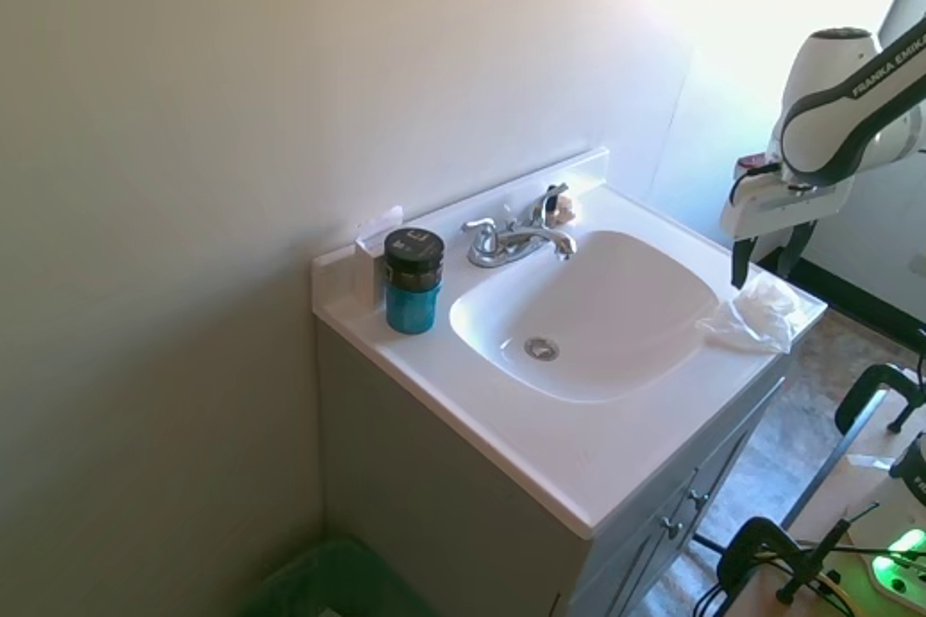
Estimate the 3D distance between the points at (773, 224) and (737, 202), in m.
0.075
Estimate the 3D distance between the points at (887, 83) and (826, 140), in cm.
7.4
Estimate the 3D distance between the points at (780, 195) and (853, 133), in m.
0.205
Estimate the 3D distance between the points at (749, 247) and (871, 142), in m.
0.253
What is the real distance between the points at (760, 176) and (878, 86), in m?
0.220
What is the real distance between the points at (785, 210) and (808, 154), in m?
0.192
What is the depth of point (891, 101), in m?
0.677
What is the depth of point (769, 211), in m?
0.924
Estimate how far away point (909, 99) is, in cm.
66.6
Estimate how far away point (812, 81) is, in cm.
81.7
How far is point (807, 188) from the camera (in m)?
0.907
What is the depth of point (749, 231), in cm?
93.1
